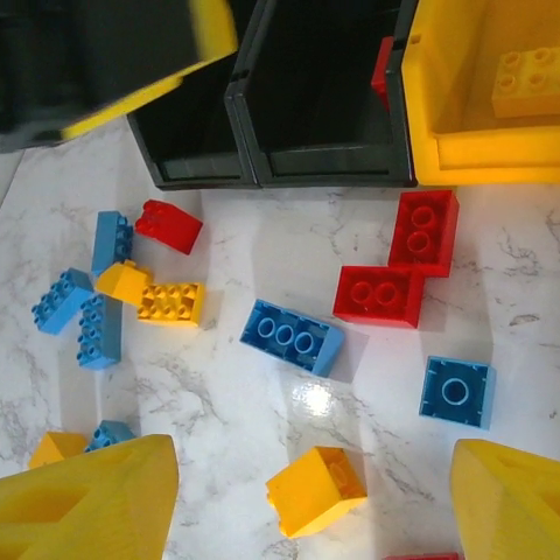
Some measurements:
Question: Sweeping your eyes across the image from right to left, which do you reach first, the square blue lego at pixel (x=457, y=391) or the tilted yellow lego at pixel (x=317, y=494)?
Answer: the square blue lego

Question: Quick one, camera's view: which side of the square blue lego at pixel (x=457, y=391) is farther from the gripper, left or right?
Answer: right

